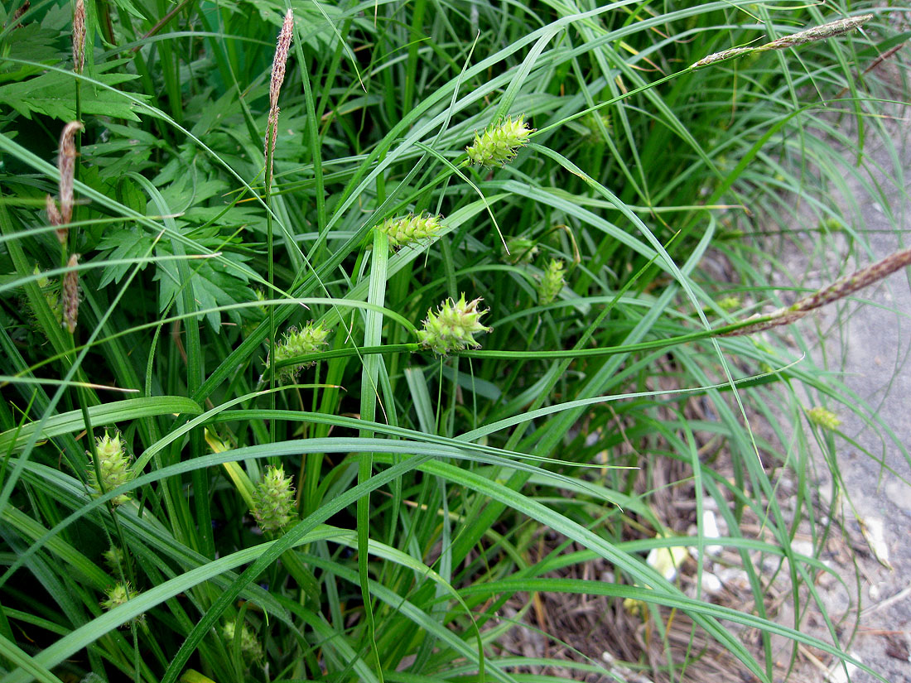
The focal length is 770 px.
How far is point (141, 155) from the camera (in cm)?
24.8
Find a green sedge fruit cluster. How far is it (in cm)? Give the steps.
Location: (109, 467)
Edge pixels: (106, 431), (113, 503)
Apparent size = sqrt((113 - 106)^2 + (503 - 431)^2) = 72 px
Actual size: about 1.7 cm
Distance from the camera = focal length * actual size / apparent size = 770 * 1.7 / 72 = 18.2 cm
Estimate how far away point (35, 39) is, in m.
0.221
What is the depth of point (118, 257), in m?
0.221
